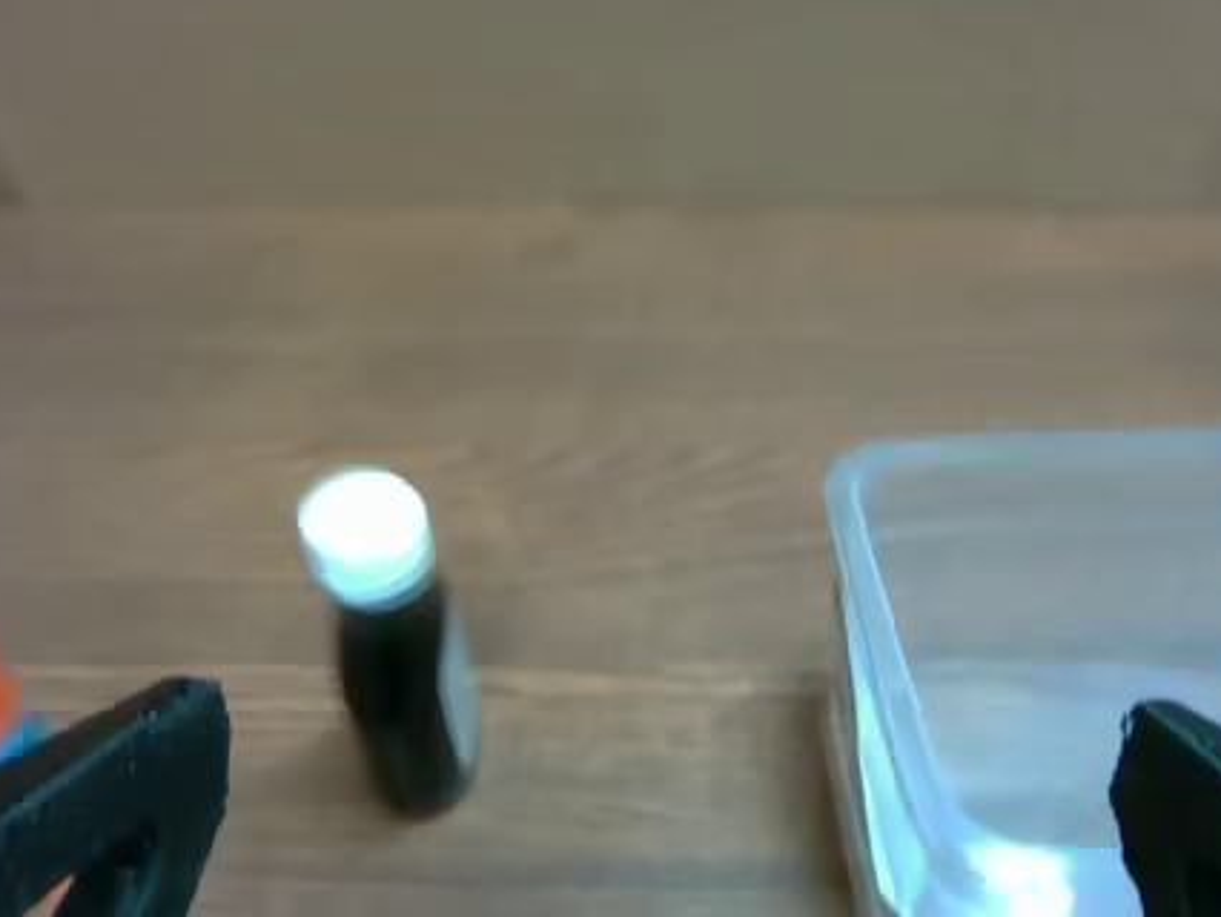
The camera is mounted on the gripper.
- Would the white cap at (x=362, y=514) have to move rightward in the picture to reach its centre?
- Yes
- Was the camera aimed too far right to have the white cap at (x=362, y=514) centred?
- Yes
